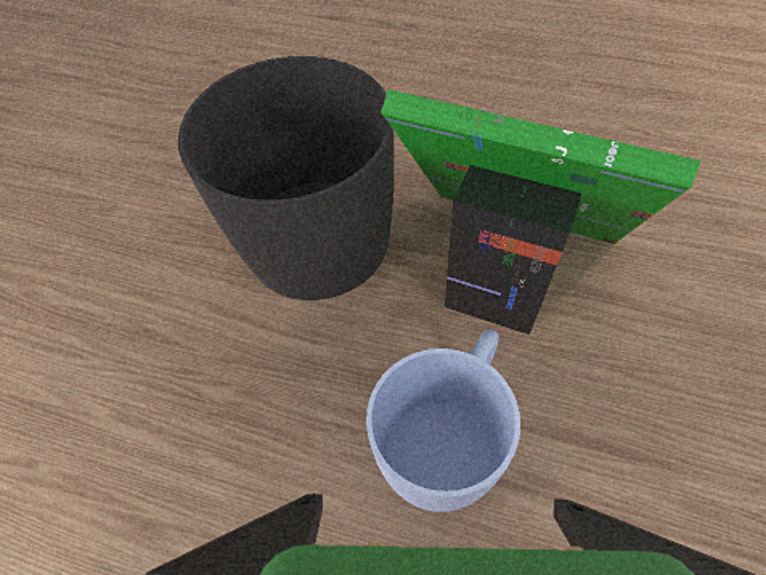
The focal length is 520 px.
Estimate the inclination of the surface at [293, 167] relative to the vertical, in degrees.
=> 7
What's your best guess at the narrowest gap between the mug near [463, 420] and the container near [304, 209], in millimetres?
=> 94
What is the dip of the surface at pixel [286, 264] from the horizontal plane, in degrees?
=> 85
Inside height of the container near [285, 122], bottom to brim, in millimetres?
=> 110
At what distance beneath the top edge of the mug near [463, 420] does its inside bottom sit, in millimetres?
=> 69
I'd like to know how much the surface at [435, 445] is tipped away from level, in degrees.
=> 0
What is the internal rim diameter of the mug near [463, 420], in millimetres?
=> 75
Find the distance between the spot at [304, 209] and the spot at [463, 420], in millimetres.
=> 168
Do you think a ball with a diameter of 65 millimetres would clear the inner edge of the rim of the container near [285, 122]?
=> Yep.
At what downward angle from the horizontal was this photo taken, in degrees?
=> 57
